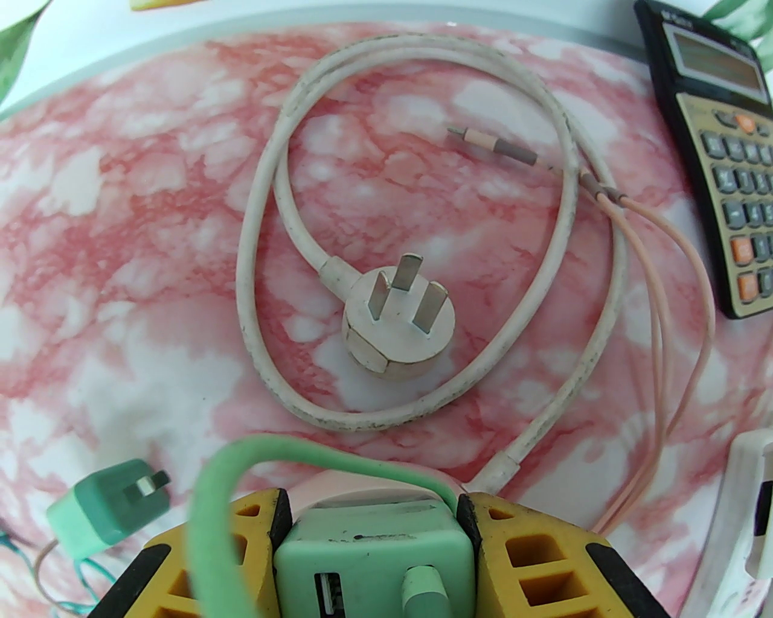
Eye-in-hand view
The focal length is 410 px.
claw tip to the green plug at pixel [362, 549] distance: 3 centimetres
